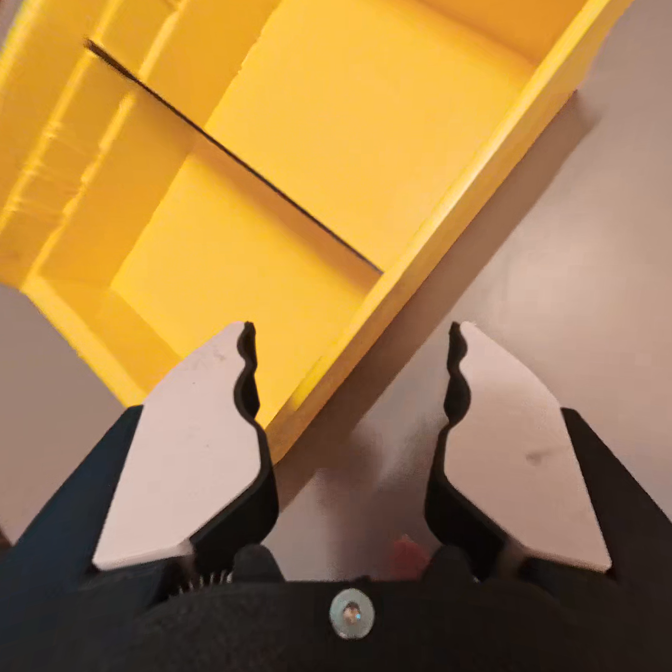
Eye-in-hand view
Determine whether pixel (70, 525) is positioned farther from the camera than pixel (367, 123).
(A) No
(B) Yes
(A) No
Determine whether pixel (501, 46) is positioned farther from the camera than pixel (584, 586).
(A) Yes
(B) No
(A) Yes
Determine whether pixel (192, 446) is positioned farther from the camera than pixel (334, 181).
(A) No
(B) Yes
(A) No
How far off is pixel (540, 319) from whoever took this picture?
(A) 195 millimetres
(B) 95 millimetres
(A) 195 millimetres
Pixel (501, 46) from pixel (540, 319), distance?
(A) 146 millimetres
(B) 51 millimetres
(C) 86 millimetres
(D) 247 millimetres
(A) 146 millimetres
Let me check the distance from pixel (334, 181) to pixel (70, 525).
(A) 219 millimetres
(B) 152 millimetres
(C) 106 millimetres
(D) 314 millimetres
(A) 219 millimetres
